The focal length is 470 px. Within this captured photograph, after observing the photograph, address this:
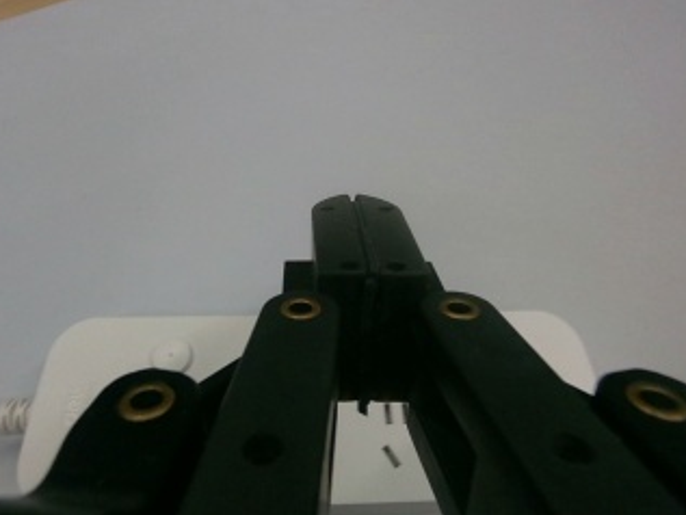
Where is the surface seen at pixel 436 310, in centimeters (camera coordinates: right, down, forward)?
(1.5, 0.9, 7.8)

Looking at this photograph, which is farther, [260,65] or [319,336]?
[260,65]

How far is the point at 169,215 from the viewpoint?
241mm

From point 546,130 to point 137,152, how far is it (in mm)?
247

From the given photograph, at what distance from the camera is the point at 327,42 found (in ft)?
1.097

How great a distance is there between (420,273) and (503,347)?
20 mm

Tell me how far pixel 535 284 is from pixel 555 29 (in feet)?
0.755

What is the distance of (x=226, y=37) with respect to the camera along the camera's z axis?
1.086 ft

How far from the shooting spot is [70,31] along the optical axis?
321 millimetres

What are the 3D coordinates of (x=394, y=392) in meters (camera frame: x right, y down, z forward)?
(0.010, 0.025, 0.089)

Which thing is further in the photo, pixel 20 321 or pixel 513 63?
pixel 513 63

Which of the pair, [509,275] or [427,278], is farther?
[509,275]

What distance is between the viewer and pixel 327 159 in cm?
27.3

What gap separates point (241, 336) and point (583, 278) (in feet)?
0.568

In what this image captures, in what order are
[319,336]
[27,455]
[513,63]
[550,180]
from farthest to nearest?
[513,63]
[550,180]
[27,455]
[319,336]

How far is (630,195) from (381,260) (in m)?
0.245

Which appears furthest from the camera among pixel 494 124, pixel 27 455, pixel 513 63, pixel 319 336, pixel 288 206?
pixel 513 63

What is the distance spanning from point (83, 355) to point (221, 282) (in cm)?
7.3

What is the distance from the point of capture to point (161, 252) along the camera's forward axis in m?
0.229

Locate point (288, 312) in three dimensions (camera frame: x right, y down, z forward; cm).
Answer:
(-0.9, 0.9, 7.5)

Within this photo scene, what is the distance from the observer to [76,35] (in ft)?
1.049

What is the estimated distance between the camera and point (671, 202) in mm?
273

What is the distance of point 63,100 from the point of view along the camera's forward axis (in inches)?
11.10
